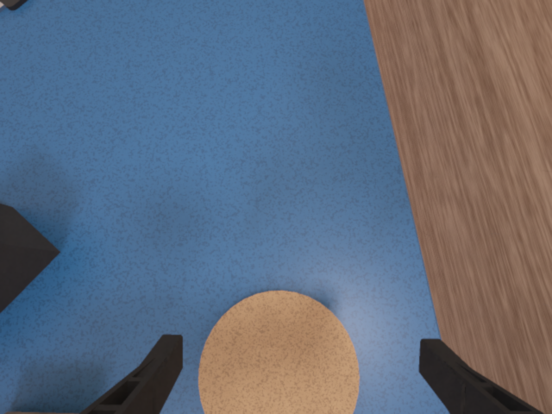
Check if the key located at (11, 4) is closer to camera than the coaster located at (279, 359).
Answer:
No.
Check if pixel (518, 352) is closer to camera than pixel (3, 55).
Answer:
No.
Check if pixel (549, 294) is closer to camera than pixel (454, 173).
Answer:
Yes.
